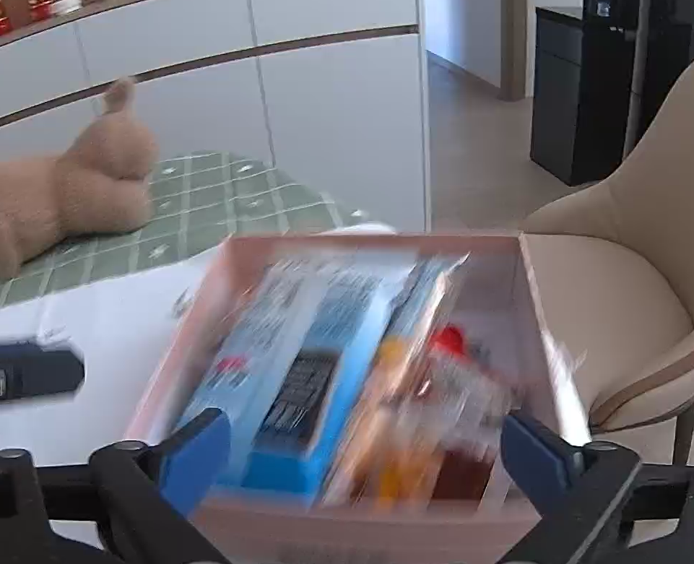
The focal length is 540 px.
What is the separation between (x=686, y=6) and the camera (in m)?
1.50

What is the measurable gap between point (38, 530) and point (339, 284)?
0.22 m

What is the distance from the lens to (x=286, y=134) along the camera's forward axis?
1327 mm

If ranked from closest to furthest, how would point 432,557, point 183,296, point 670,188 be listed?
point 432,557 → point 183,296 → point 670,188

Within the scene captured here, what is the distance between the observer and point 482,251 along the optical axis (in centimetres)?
33.3

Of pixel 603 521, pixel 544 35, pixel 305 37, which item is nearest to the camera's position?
pixel 603 521

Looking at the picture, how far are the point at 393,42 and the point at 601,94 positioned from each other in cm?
108.1

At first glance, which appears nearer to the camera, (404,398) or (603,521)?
(603,521)

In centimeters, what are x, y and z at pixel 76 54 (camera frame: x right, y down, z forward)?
(-64.3, -53.9, 107.9)

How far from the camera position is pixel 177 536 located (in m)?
0.06

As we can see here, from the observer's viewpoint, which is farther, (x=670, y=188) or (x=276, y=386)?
(x=670, y=188)

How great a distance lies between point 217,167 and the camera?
0.62m

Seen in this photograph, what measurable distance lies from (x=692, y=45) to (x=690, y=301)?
1.43 m

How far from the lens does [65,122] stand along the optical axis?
1.16m

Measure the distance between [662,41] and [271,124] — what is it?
158.8 centimetres

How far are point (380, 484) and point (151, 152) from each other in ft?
1.32

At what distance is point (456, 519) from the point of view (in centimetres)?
18.2

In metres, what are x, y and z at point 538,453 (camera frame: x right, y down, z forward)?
(0.040, 0.036, 0.104)

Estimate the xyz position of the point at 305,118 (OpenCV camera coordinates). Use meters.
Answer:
(-0.107, -0.412, 1.316)

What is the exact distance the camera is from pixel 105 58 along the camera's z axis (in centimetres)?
110.7

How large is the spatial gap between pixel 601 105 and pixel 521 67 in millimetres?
1063

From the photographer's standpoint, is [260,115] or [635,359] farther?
[260,115]

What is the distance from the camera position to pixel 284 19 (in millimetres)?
1171
